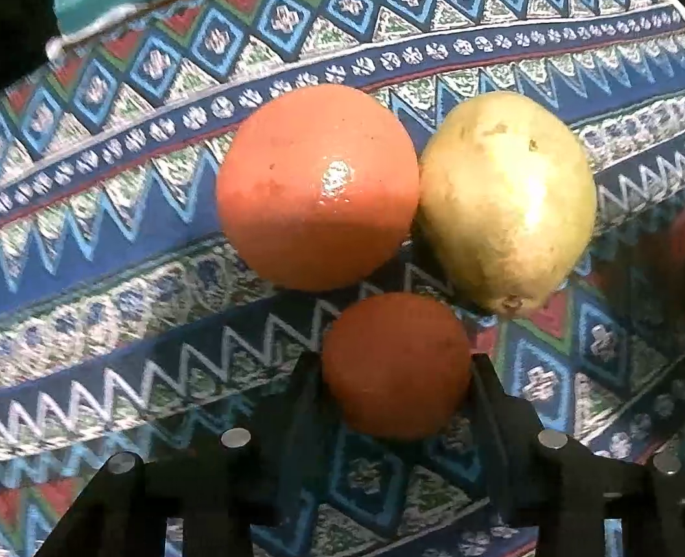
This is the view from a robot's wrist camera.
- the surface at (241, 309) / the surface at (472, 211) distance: 4 inches
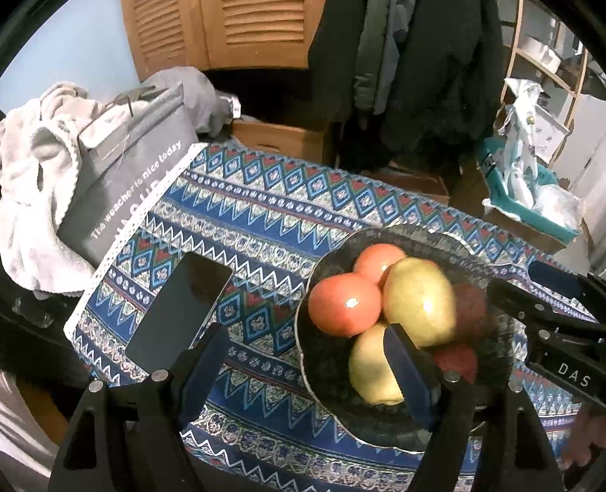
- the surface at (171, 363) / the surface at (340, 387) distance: 7 inches
